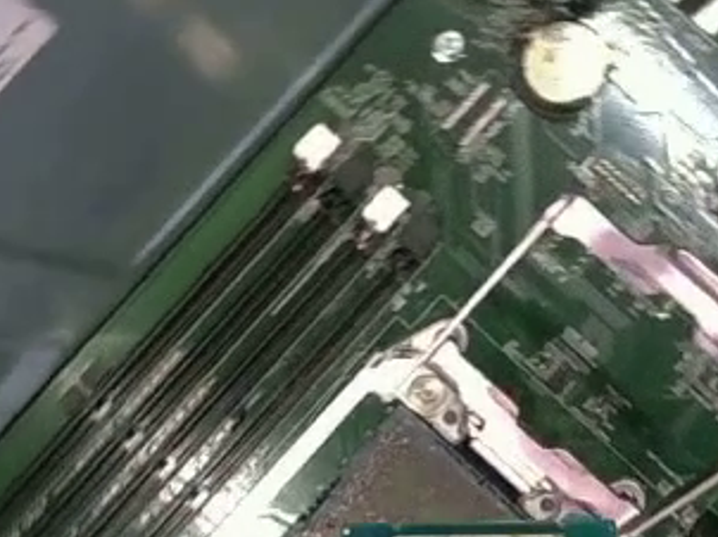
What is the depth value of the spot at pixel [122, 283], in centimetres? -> 22.5cm from the camera.
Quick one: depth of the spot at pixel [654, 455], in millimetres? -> About 216mm from the camera.
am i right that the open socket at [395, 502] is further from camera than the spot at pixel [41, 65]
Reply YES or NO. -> YES.
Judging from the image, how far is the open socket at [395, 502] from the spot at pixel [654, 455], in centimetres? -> Close to 6.2cm.
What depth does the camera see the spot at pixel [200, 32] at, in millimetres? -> Estimated at 165mm.
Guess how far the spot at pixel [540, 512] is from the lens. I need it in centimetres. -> Its depth is about 21.4cm.
